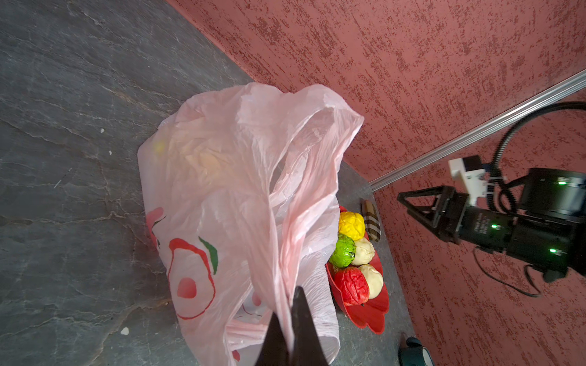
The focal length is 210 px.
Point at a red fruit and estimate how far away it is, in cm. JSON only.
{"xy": [351, 281], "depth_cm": 41.3}
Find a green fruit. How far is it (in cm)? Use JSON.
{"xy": [342, 256], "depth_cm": 44.0}
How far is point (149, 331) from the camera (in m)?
0.205
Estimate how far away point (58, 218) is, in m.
0.192
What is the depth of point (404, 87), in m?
0.642
